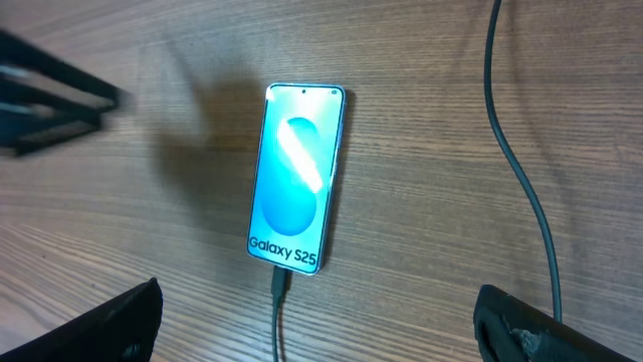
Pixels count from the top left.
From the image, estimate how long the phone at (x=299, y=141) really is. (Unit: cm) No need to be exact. 15cm.
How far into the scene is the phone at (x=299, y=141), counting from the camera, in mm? 261mm.
